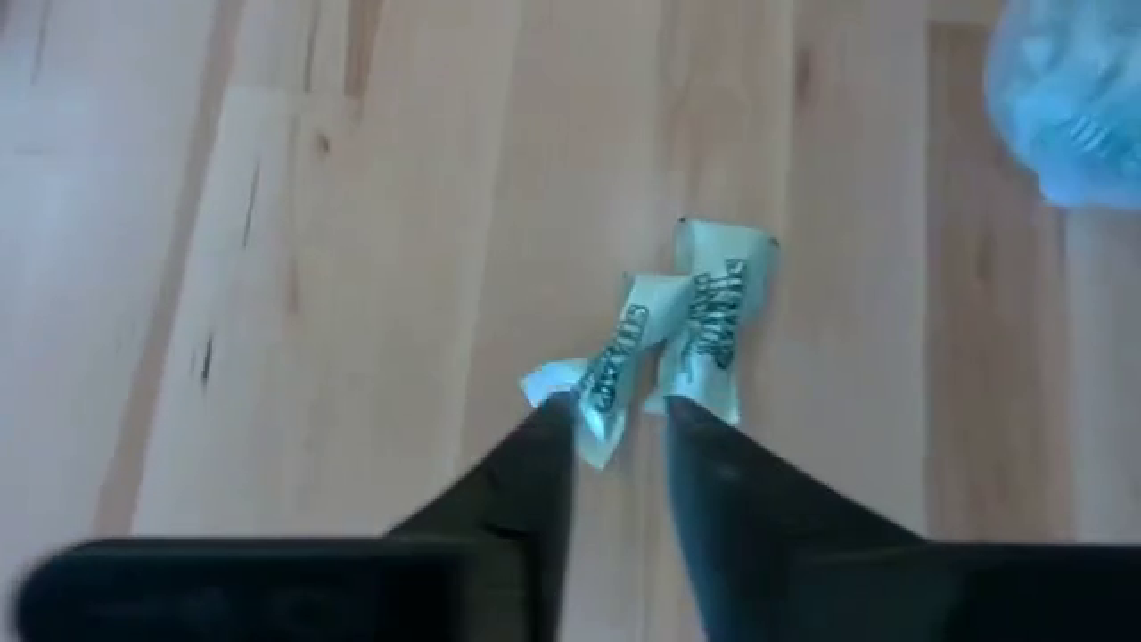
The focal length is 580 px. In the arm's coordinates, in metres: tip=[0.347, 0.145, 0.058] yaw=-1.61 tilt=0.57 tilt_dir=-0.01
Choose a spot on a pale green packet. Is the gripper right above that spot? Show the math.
Pale green packet: pixel (599, 377)
Spot straight below the gripper: (614, 437)
Offset right in the picture ≈ -0.004 m
Offset up in the picture ≈ 0.017 m
Picture right, in the arm's axes = (cos(yaw), sin(yaw)) = (cos(-1.61), sin(-1.61)) = (-0.039, -0.999)
Picture up, in the arm's axes = (-sin(yaw), cos(yaw)) = (0.999, -0.039)
Move = offset right · picture right + offset up · picture up = -0.004 · (-0.039, -0.999) + 0.017 · (0.999, -0.039) = (0.017, 0.003) m
New position = tip + move = (0.347, 0.145) + (0.017, 0.003) = (0.364, 0.148) m
Length of the move = √(0.017² + 0.003²) = 0.017 m
Lined up (within 0.02 m)? 0.017 < 0.02, so yes
